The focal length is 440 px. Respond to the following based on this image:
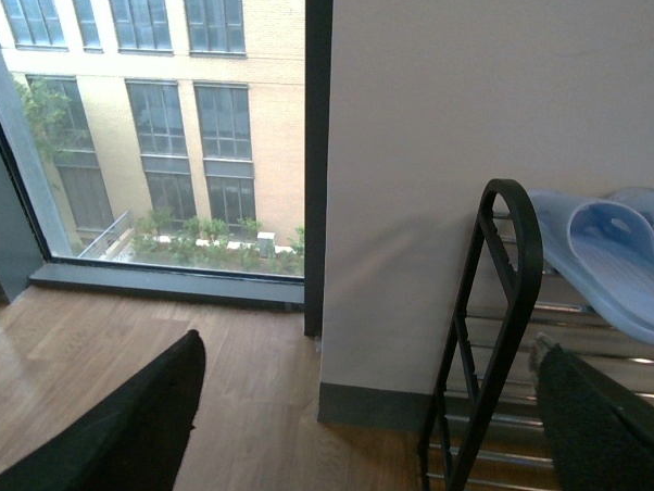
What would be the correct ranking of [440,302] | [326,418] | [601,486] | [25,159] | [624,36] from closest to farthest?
[601,486], [624,36], [440,302], [326,418], [25,159]

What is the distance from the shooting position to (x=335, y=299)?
64.2 centimetres

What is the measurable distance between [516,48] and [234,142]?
0.61m

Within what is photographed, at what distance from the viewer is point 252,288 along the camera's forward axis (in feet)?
3.67

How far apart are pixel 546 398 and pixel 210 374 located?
0.90 meters

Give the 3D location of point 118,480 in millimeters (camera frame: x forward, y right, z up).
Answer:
(66, -32, -37)

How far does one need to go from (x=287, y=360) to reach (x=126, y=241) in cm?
55.8

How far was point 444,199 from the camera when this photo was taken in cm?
53.5

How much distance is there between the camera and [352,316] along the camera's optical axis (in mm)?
655

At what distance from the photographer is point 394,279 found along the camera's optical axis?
1.982ft

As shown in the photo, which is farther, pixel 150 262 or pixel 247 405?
pixel 150 262

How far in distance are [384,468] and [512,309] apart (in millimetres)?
505

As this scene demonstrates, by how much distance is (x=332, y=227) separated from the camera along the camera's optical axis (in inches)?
22.77

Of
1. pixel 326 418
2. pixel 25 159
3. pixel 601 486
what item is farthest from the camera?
pixel 25 159

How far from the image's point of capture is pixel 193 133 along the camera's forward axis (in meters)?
0.93

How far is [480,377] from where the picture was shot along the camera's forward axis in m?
0.61

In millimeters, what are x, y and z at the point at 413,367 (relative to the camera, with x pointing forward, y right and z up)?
(696, 139, -197)

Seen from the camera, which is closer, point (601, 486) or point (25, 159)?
point (601, 486)

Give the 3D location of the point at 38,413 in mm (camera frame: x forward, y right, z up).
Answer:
(850, -578, -336)

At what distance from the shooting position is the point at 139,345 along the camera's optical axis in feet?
3.31

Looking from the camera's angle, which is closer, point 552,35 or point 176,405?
point 176,405

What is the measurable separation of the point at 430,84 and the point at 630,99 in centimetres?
20.7

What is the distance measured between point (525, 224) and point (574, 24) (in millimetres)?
230
